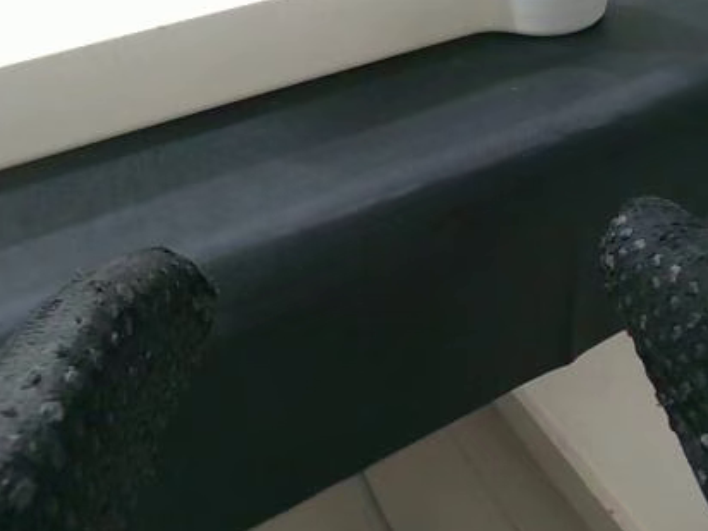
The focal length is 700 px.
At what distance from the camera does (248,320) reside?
18.8 cm

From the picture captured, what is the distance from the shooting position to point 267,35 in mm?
228

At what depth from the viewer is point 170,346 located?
88 mm

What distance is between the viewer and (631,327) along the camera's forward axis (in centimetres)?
9.4

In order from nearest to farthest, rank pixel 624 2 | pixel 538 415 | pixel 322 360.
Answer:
1. pixel 322 360
2. pixel 624 2
3. pixel 538 415

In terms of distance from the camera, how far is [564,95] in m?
0.23

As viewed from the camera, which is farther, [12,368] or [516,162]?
[516,162]

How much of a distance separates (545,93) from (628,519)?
0.69m

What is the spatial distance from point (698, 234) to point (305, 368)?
13.4cm

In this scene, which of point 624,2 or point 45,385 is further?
point 624,2

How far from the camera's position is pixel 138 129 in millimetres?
227

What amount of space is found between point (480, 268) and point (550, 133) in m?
0.05

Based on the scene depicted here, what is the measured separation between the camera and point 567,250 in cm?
22.4

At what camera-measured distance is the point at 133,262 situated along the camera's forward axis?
0.287ft

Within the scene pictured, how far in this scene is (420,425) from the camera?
23.6 cm

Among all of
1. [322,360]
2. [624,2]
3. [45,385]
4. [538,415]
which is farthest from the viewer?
[538,415]

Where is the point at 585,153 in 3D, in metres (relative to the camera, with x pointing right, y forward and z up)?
(0.071, 0.211, 0.034)

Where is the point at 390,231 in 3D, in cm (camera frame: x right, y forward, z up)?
(1.0, 19.8, 1.0)

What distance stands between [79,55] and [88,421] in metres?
0.18

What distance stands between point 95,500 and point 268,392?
13.1cm

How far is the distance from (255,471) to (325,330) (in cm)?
5.0

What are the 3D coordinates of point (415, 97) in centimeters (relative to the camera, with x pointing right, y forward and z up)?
(2.0, 23.0, 5.7)

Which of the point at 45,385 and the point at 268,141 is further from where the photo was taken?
the point at 268,141
